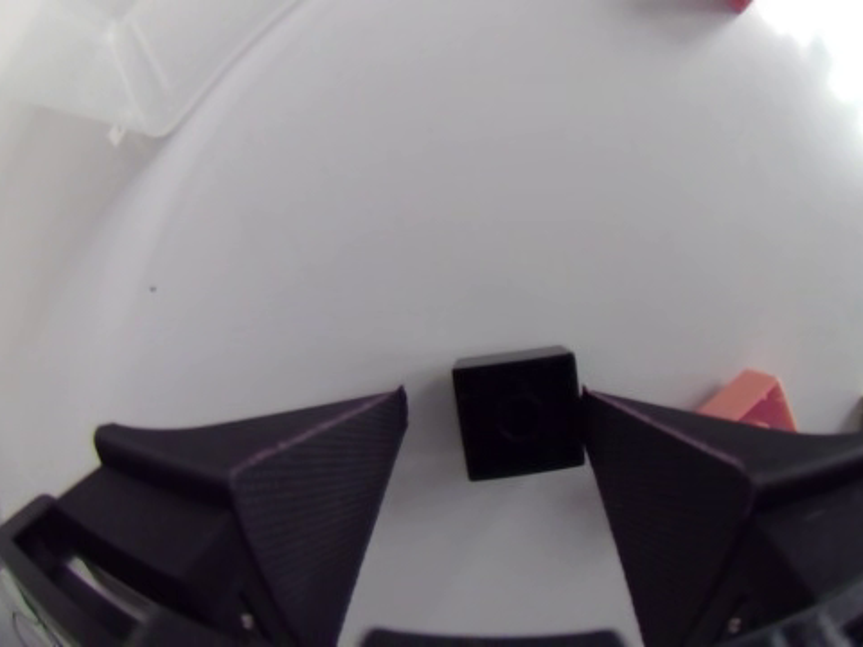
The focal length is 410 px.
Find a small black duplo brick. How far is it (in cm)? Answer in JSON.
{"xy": [516, 412], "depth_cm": 10.1}
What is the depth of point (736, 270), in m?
0.125
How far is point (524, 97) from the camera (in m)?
0.124
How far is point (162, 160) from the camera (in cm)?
12.3
